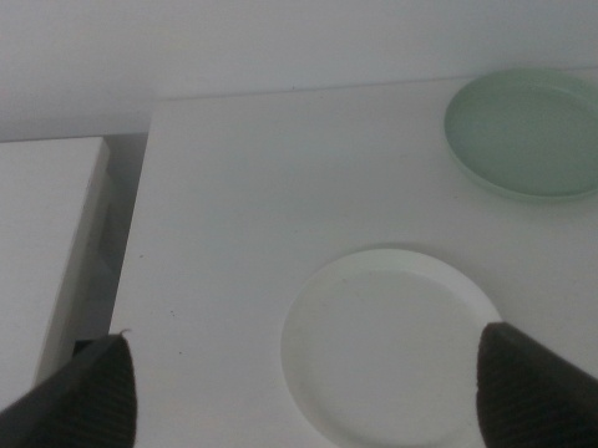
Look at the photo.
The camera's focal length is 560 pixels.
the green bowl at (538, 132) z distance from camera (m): 0.610
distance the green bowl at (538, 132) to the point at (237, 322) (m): 0.377
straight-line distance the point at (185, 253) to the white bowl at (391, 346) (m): 0.220
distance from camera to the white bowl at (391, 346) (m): 0.480
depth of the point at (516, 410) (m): 0.102
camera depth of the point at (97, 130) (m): 0.740
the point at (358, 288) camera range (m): 0.516
